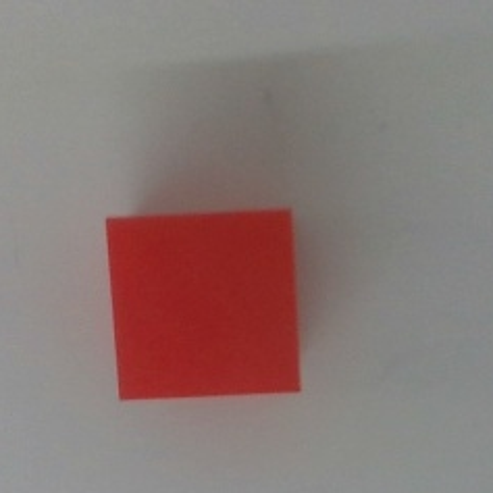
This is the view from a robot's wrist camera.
* **the red cube @ x=204, y=304 distance to camera:** 24.5 centimeters
* **estimated width of the red cube @ x=204, y=304:** 4.8 centimeters
